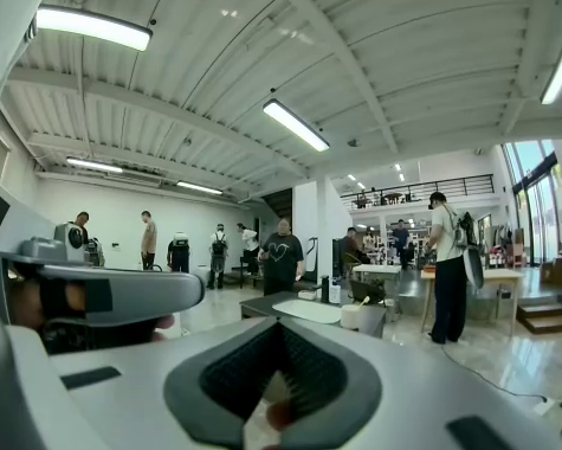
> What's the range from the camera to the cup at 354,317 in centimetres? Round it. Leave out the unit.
66
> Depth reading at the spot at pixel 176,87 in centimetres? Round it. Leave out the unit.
144
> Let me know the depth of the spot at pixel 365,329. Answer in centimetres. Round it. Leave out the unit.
66
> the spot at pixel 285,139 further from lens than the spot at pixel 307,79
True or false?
True
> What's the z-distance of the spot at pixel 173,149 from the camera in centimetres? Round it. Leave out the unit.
263
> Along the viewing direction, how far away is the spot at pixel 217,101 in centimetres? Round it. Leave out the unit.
173
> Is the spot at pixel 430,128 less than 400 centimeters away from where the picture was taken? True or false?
True
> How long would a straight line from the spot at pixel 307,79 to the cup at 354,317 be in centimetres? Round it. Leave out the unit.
194
